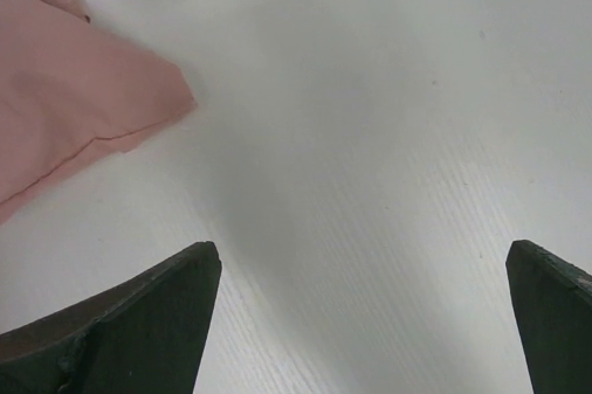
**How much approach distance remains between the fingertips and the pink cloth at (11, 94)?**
10 cm

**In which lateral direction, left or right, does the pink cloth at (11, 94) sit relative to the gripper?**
Left

